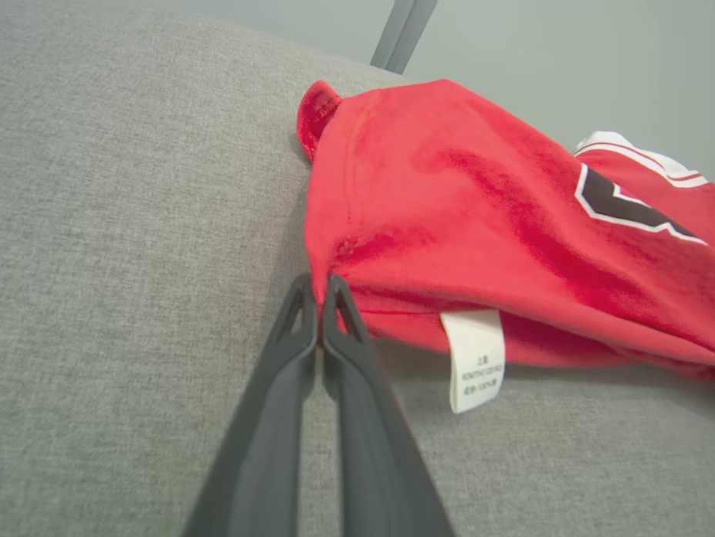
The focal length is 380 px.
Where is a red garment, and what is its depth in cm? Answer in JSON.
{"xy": [464, 221], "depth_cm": 15.8}
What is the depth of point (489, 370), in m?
0.128
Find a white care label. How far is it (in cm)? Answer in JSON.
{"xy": [474, 331], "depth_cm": 13.1}
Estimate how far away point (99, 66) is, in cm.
20.9
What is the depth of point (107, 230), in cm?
14.5
